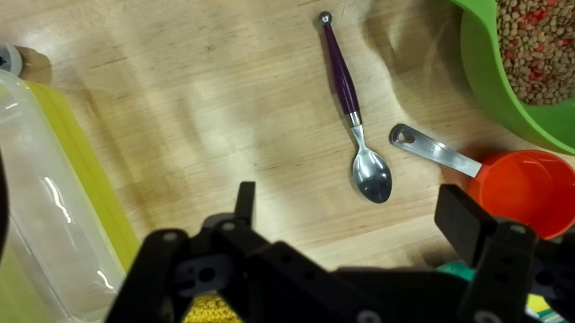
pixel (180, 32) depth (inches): 10.9
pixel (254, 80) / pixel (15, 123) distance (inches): 8.2
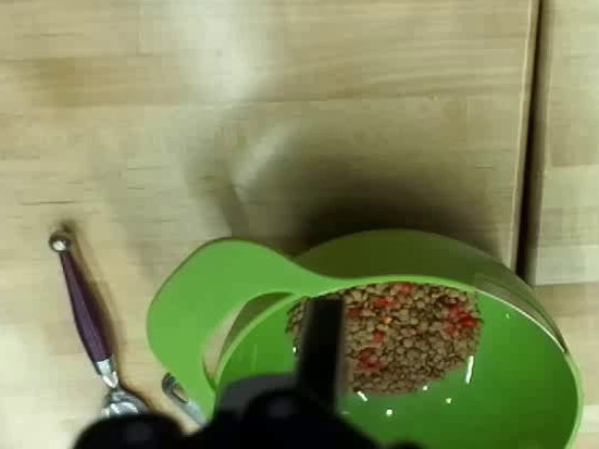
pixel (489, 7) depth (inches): 14.2
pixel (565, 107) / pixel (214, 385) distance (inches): 8.6
